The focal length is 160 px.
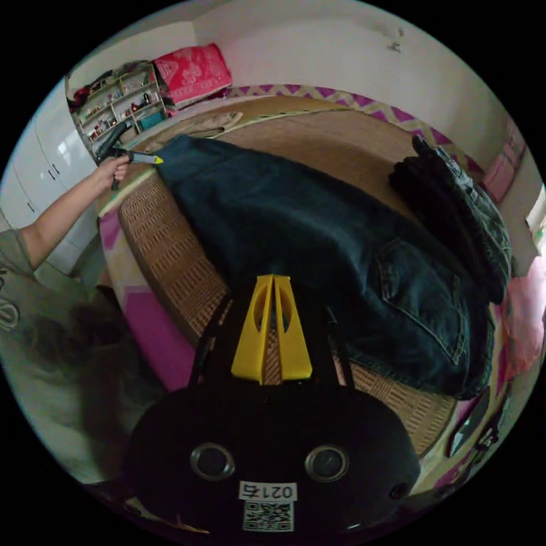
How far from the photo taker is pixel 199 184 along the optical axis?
0.903ft

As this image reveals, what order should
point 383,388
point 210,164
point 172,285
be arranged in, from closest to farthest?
point 383,388 < point 172,285 < point 210,164

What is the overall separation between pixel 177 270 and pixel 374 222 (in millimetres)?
315

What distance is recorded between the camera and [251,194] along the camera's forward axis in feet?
0.83

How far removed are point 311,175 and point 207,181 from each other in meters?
0.21

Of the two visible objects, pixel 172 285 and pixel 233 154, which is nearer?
pixel 172 285

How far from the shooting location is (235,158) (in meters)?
0.32

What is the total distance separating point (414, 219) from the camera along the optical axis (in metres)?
0.26

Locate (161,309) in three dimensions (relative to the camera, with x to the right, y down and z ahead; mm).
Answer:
(-163, 43, 197)

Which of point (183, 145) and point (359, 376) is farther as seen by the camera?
point (183, 145)

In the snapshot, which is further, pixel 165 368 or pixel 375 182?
pixel 375 182

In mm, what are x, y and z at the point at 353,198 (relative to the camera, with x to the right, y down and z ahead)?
(137, -144, 250)

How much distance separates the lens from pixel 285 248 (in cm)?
19.9

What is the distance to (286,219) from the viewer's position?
21.8cm

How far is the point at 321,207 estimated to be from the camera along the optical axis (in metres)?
0.24

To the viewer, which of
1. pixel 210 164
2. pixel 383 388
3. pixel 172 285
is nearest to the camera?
pixel 383 388

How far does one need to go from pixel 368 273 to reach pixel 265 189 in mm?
214

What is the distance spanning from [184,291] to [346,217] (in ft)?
0.86

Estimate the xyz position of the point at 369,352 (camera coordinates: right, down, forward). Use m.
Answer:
(0.103, 0.080, 0.153)

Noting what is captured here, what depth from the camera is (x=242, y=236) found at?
0.712ft

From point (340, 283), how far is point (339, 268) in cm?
1.8

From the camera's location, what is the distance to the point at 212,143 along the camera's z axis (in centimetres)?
36.0

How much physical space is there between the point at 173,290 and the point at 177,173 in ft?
1.03
